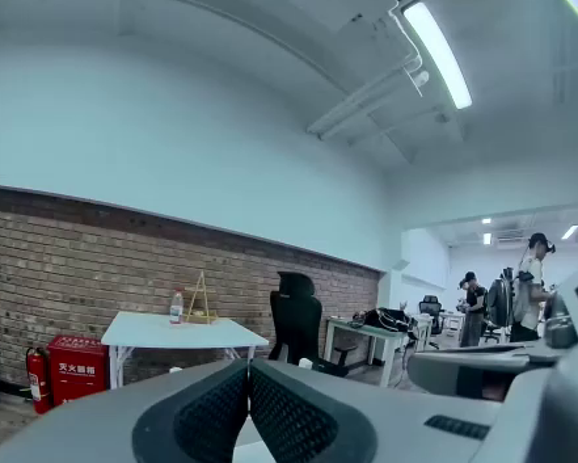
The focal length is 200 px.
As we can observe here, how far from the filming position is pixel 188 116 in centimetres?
133.2

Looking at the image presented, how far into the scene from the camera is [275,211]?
172.1 centimetres

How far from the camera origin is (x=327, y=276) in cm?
223.2

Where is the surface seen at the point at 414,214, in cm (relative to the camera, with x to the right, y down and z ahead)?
(195.2, -30.1, 298.4)

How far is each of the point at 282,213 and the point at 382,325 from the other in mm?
1403

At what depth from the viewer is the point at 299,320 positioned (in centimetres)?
124.0

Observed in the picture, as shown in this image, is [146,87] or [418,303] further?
[418,303]

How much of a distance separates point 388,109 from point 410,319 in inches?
89.55

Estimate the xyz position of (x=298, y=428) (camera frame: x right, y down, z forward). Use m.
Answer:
(0.008, 0.081, 0.060)

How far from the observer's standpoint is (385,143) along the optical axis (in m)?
2.778

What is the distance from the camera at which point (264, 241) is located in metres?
1.746

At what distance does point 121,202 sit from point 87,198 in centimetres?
21.9

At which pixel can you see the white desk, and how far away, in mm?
[176, 329], 850 mm

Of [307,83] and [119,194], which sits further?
[307,83]

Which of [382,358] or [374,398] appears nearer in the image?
[374,398]

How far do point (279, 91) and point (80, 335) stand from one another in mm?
2808

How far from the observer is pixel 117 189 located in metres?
0.949

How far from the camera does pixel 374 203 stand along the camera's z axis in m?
2.936
